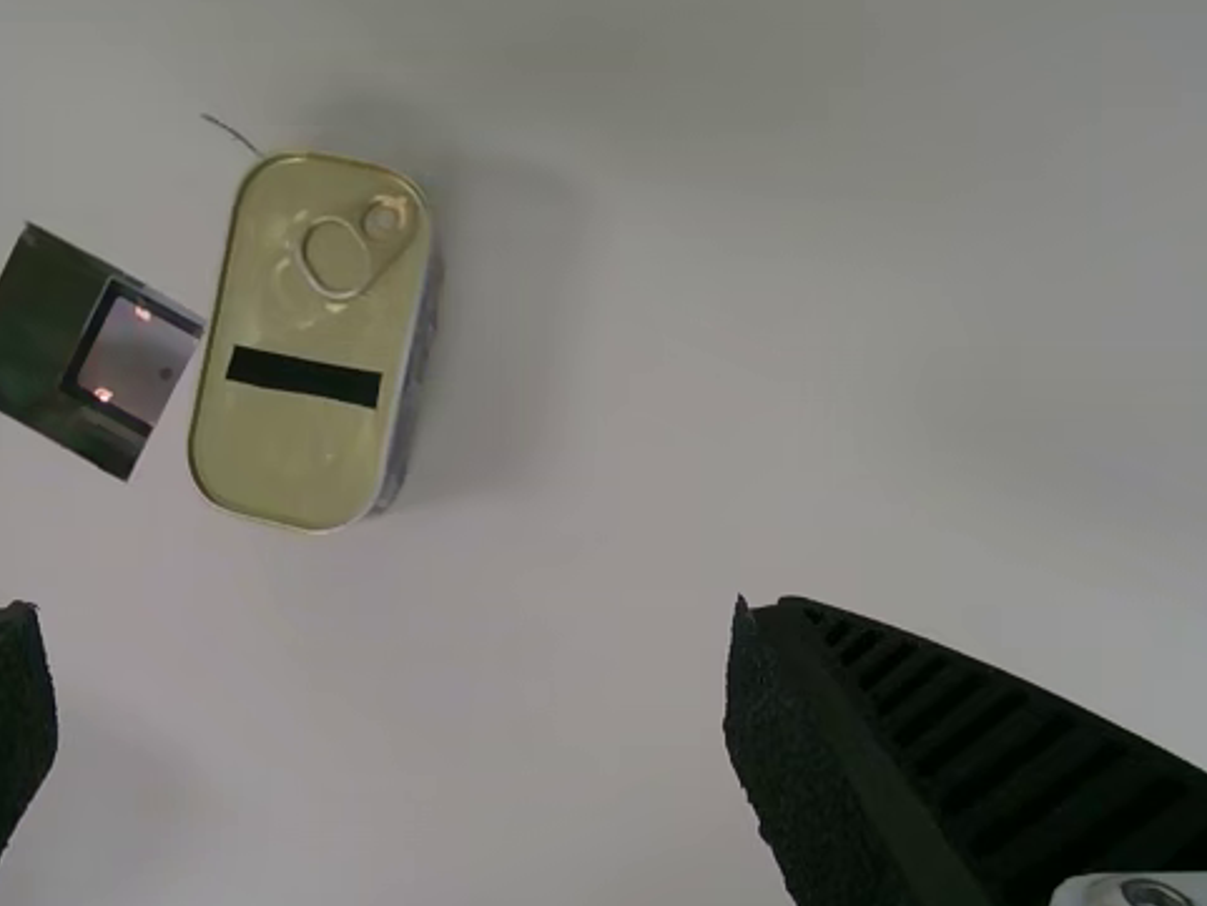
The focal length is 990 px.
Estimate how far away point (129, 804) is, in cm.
33.3
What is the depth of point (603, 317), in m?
0.309
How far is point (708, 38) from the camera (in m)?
0.301
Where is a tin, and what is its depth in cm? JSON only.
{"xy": [302, 370], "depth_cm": 27.3}
